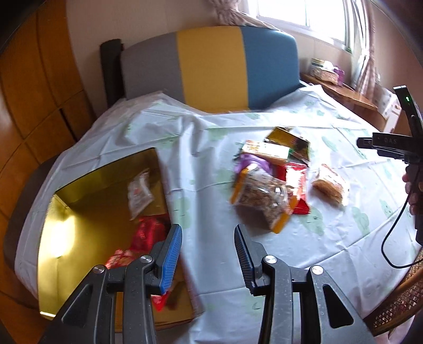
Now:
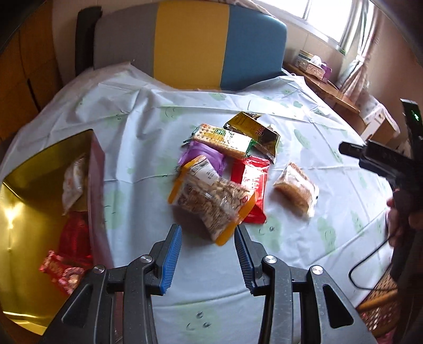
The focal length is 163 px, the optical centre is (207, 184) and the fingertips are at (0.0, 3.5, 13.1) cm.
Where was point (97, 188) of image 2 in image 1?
[166, 195]
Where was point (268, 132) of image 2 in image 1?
[301, 141]
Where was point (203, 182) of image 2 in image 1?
[259, 182]
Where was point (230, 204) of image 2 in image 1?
[281, 198]
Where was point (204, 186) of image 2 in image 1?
[261, 184]
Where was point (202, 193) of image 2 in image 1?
[260, 190]
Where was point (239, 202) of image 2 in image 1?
[288, 196]
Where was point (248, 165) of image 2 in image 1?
[289, 169]
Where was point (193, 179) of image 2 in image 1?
[250, 181]
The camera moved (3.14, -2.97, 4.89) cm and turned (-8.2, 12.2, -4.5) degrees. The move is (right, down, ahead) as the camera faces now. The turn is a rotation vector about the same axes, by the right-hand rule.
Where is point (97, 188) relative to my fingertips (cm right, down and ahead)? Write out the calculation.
In image 1: (166, 195)
Lens distortion: too large to triangulate
Depth ≈ 17.2 cm
Right of the camera ≈ -13.9 cm
Down from the camera ≈ 0.4 cm
Offset = (right, down, depth) - fingertips = (-13.9, 0.4, 17.2) - (0.0, 3.5, 13.1) = (-13.9, -3.1, 4.1) cm
If I closed now, would that point be between the fingertips? no
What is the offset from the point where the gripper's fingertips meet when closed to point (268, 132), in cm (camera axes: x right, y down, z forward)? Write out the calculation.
In image 1: (301, 141)
Lens distortion: too large to triangulate
Depth ≈ 27.5 cm
Right of the camera ≈ 11.2 cm
Down from the camera ≈ -9.6 cm
Offset = (right, down, depth) - fingertips = (11.2, -9.6, 27.5) - (0.0, 3.5, 13.1) = (11.2, -13.1, 14.4) cm
If I closed now, would that point be between the fingertips? no
